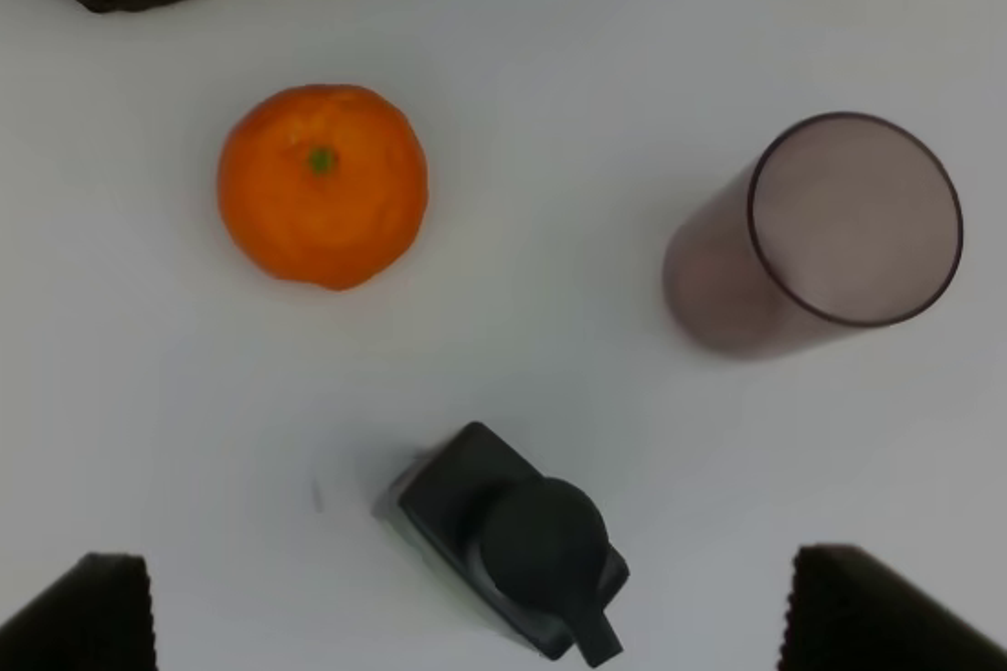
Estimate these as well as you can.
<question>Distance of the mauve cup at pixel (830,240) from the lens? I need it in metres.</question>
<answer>About 0.365 m.</answer>
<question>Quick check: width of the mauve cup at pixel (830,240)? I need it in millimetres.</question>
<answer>My estimate is 63 mm.</answer>
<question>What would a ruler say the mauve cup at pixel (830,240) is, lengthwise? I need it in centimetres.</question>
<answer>close to 10.7 cm</answer>
